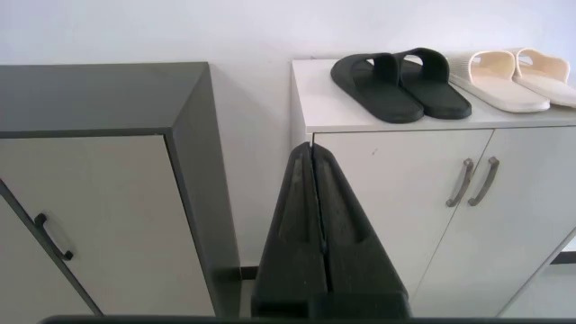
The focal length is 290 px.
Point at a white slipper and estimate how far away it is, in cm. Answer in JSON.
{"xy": [481, 68], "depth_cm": 47.4}
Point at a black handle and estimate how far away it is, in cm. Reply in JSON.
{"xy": [40, 219], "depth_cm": 43.5}
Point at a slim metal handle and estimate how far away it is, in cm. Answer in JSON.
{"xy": [495, 163], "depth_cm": 40.8}
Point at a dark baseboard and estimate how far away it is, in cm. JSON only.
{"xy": [247, 274], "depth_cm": 101.5}
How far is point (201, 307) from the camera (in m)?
0.625
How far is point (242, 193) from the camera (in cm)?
80.0
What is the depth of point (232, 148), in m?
0.707
